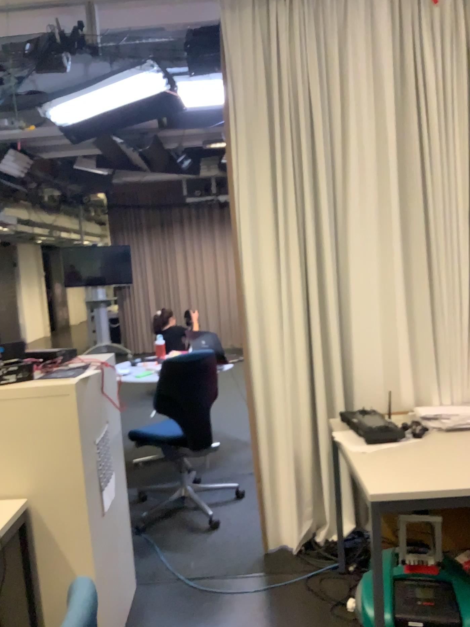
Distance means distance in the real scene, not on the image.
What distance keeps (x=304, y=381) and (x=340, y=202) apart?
2.91 feet

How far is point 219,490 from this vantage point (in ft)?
11.4

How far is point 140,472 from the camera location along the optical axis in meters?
3.74

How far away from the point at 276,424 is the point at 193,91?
125 inches

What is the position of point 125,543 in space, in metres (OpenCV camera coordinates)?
(-0.47, 1.00, 2.34)

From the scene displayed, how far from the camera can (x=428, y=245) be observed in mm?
2601

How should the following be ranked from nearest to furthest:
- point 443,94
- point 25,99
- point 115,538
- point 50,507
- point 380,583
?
point 380,583, point 50,507, point 115,538, point 443,94, point 25,99

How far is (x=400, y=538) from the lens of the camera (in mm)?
2129

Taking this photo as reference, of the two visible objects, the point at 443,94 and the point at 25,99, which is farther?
the point at 25,99

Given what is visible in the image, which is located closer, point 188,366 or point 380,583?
point 380,583

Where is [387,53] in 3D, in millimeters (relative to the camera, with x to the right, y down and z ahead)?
(711, -1206, 2510)

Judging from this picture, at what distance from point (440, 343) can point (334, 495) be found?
913 mm

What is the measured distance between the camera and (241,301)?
2607 millimetres

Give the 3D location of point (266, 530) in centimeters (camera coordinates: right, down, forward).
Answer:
(17, 113, 280)

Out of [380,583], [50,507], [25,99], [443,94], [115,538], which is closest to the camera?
[380,583]

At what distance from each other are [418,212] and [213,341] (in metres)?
1.50

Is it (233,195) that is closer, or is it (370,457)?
(370,457)

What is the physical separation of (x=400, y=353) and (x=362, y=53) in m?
1.44

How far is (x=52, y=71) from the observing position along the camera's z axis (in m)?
2.77

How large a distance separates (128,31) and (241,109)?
0.89 meters

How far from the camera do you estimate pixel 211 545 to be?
2823mm

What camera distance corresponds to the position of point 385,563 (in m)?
1.84

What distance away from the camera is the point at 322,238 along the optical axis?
2609 millimetres
